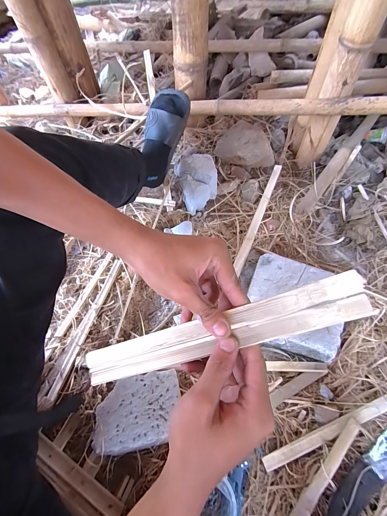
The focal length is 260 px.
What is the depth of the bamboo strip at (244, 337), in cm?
25.9
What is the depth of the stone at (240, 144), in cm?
85.7
